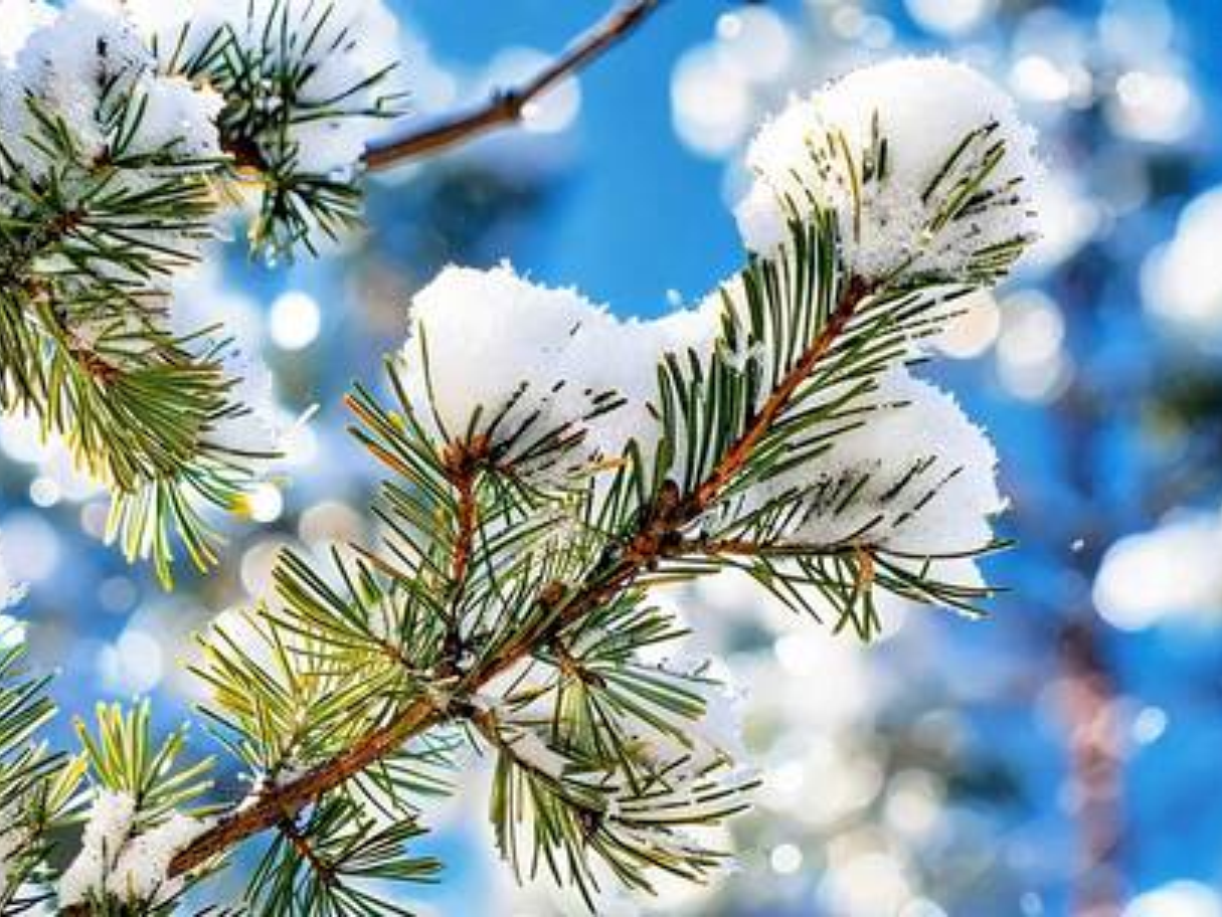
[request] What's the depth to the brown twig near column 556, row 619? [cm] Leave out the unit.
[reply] 71.5
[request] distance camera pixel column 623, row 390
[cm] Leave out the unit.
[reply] 69.7
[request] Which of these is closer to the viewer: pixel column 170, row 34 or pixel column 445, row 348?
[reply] pixel column 445, row 348
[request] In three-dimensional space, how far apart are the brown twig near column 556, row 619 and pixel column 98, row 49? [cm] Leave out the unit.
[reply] 21.9
